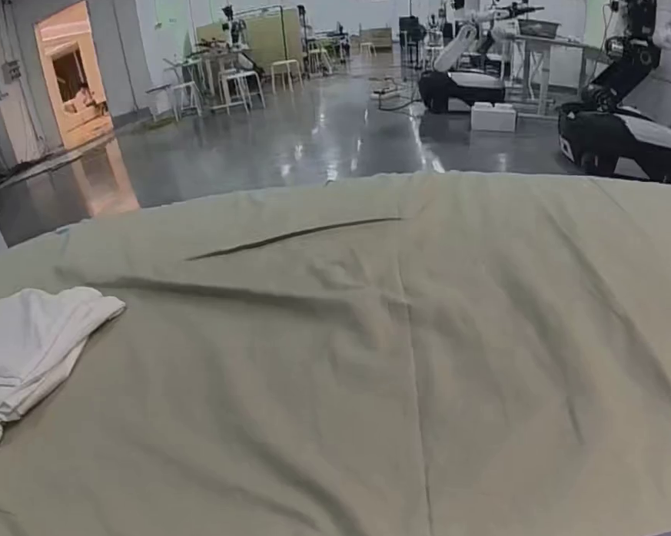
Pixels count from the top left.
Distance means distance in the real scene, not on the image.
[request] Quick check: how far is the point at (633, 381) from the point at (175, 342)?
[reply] Measured in 3D, the distance from the point at (633, 381) to the point at (175, 342) is 396 millimetres.
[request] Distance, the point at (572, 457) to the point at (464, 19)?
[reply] Going straight from the point at (572, 457) to the point at (464, 19) covers 3710 millimetres.
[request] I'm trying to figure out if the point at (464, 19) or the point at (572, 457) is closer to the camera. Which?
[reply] Depth-wise, of the point at (464, 19) and the point at (572, 457), the nearer is the point at (572, 457).
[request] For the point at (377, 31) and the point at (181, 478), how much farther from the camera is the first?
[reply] The depth of the point at (377, 31) exceeds that of the point at (181, 478) by 5509 millimetres.
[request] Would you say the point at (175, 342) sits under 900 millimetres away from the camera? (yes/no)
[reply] Yes.
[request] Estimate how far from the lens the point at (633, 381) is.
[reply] The z-distance from the camera to the point at (633, 381) is 275 millimetres.
